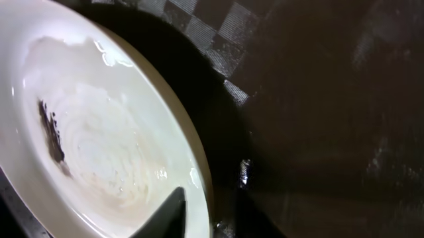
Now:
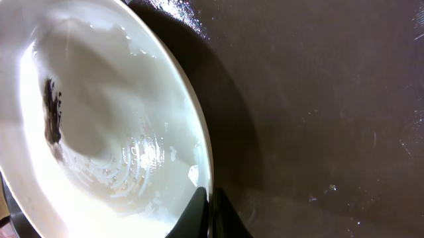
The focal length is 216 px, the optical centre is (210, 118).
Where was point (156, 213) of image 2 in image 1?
out of view
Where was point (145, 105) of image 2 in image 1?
[77, 164]
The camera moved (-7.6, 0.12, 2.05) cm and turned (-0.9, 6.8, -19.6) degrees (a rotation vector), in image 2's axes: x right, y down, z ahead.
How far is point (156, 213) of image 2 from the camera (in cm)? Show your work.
Same point in image 1: out of view, so can't triangulate
Depth by eye ≈ 12.5 cm
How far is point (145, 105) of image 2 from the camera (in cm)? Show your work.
Same point in image 1: (77, 164)
Lens distortion: small
Without the rotation = (77, 164) rotated by (0.9, -6.8, 19.6) degrees = (31, 109)
Shift in x = 31 − 145 = -114 px
Pixels from centre = 31 − 210 = -179 px
Depth = (focal length × move right − pixels from centre × move ahead) / shift = (216 × (-7.6) − (-179) × 2.05) / (-114) = (-1641.6 − (-366.95)) / (-114) = -1274.65 / (-114) = 11.2 cm
